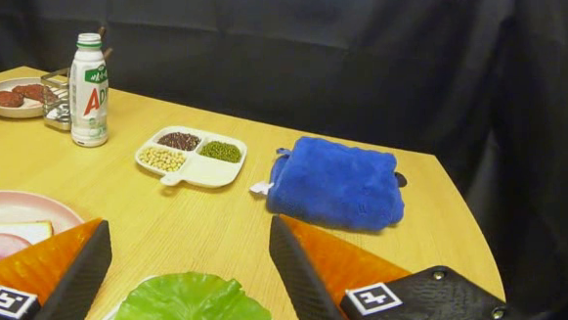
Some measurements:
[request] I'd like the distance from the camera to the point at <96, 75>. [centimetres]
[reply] Its depth is about 40.8 cm.
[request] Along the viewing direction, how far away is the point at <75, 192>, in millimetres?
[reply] About 369 mm.
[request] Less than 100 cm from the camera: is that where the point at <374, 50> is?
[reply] Yes
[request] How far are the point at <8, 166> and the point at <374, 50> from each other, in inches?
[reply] Approximately 31.0 in.
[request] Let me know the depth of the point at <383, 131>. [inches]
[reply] Roughly 31.9 in.
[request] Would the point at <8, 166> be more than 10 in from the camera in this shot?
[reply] Yes
